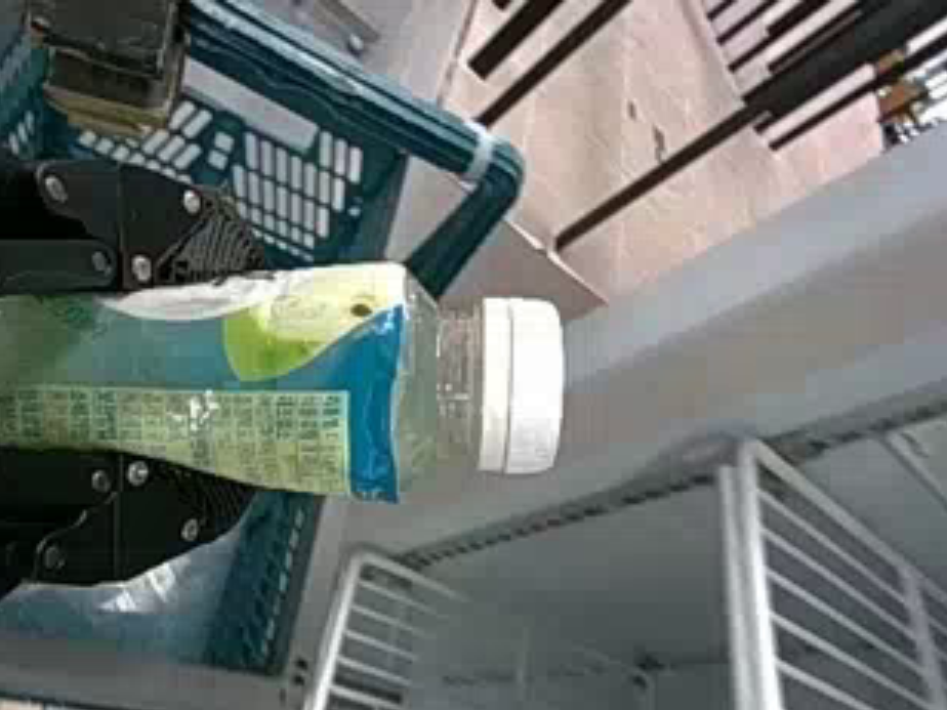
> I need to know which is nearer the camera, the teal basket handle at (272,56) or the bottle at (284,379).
the bottle
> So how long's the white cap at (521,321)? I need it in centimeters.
approximately 4 centimeters
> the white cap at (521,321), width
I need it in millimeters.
approximately 17 millimeters
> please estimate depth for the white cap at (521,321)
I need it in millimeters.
approximately 152 millimeters
